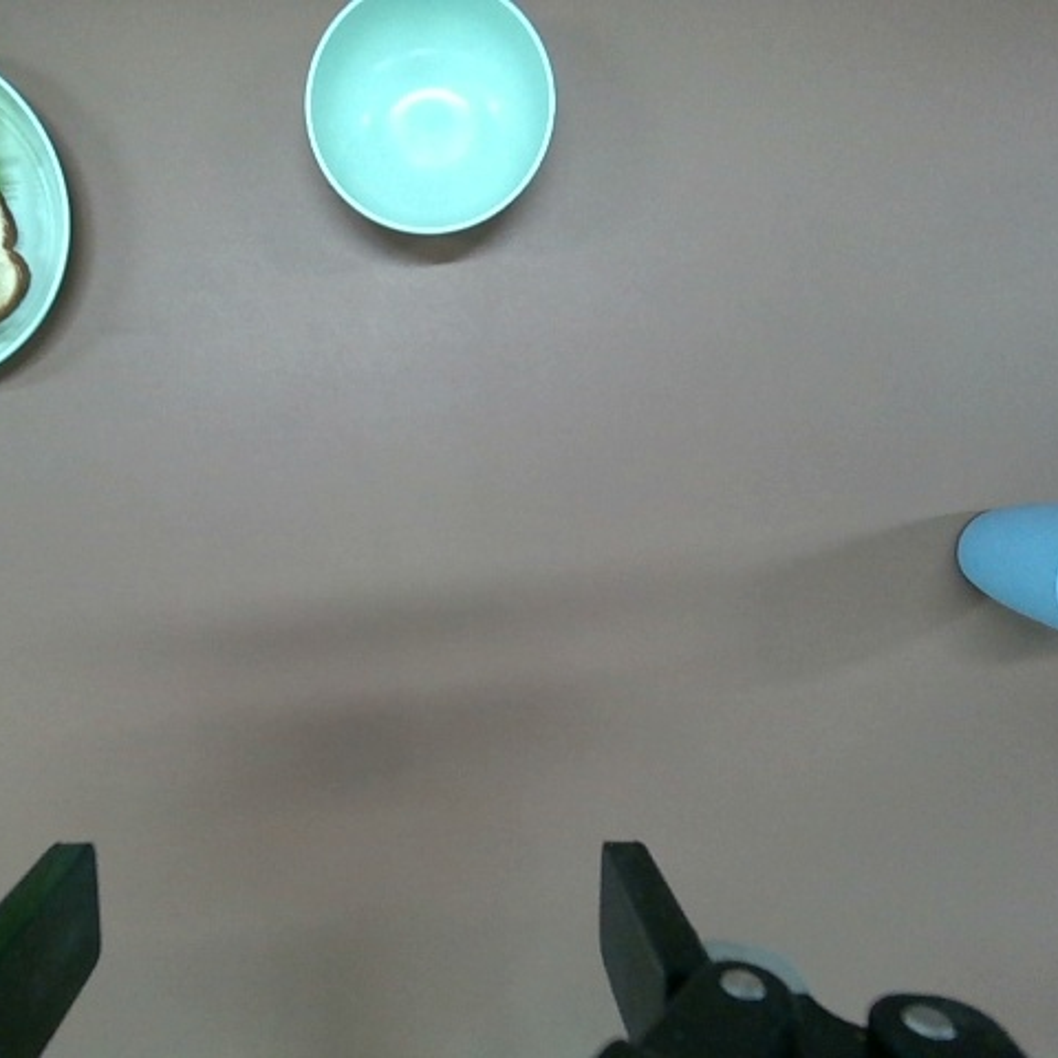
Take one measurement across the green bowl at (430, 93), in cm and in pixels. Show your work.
Real size ≈ 13.4 cm
Edge pixels: (307, 116), (554, 116)
Size in pixels = 554 − 307 = 247 px
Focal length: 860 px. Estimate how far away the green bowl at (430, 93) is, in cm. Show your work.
Depth = focal length × real size / size in pixels = 860 × 13.4 / 247 = 46.7 cm
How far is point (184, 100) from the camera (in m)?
0.50
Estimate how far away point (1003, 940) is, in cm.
58.8
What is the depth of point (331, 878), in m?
0.58
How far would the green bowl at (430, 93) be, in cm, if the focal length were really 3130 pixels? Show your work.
Depth = focal length × real size / size in pixels = 3130 × 13.4 / 247 = 169.8 cm
